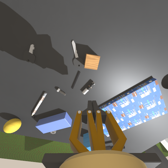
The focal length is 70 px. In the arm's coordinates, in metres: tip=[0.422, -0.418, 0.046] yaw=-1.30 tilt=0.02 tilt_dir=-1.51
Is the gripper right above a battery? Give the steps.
Battery: pixel (88, 87)
Spot straight below the gripper: (89, 88)
Gap right in the picture ≈ -0.001 m
Gap up in the picture ≈ 0.004 m
Picture right, in the arm's axes = (cos(yaw), sin(yaw)) = (cos(-1.30), sin(-1.30)) = (0.267, -0.964)
Picture up, in the arm's axes = (-sin(yaw), cos(yaw)) = (0.964, 0.267)
Move = gap right * picture right + gap up * picture up = -0.001 * (0.267, -0.964) + 0.004 * (0.964, 0.267) = (0.004, 0.002) m
New position = tip + move = (0.422, -0.418) + (0.004, 0.002) = (0.426, -0.416) m
Distance to move = sqrt(0.004^2 + 0.002^2) = 0.004 m
Lined up (within 0.02 m)? 0.004 < 0.02, so yes
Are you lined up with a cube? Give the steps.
Cube: pixel (91, 61)
Spot straight below the gripper: (89, 88)
Gap right in the picture ≈ 0.002 m
Gap up in the picture ≈ 0.074 m
Picture right, in the arm's axes = (cos(yaw), sin(yaw)) = (cos(-1.30), sin(-1.30)) = (0.267, -0.964)
Picture up, in the arm's axes = (-sin(yaw), cos(yaw)) = (0.964, 0.267)
Move = gap right * picture right + gap up * picture up = 0.002 * (0.267, -0.964) + 0.074 * (0.964, 0.267) = (0.072, 0.018) m
New position = tip + move = (0.422, -0.418) + (0.072, 0.018) = (0.494, -0.400) m
Distance to move = sqrt(0.072^2 + 0.018^2) = 0.074 m
Lined up (within 0.02 m)? 0.074 >= 0.02, so no
